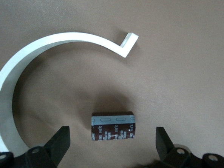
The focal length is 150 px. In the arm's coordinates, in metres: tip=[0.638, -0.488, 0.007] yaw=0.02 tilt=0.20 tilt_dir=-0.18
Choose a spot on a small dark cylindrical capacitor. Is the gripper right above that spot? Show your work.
Small dark cylindrical capacitor: at (112, 126)
Going straight down, the gripper lands at: (112, 135)
Offset right in the image: about -0.002 m
Offset up in the image: about 0.019 m
Image right, in the arm's axes = (cos(yaw), sin(yaw)) = (cos(0.02), sin(0.02)) = (1.000, 0.020)
Image up, in the arm's axes = (-sin(yaw), cos(yaw)) = (-0.020, 1.000)
Move = offset right * image right + offset up * image up = -0.002 * (1.000, 0.020) + 0.019 * (-0.020, 1.000) = (-0.002, 0.019) m
Goal = tip + move = (0.638, -0.488) + (-0.002, 0.019) = (0.636, -0.469) m
Length of the move = sqrt((-0.002)^2 + 0.019^2) = 0.019 m
Lined up (within 0.02 m)? 0.019 < 0.02, so yes
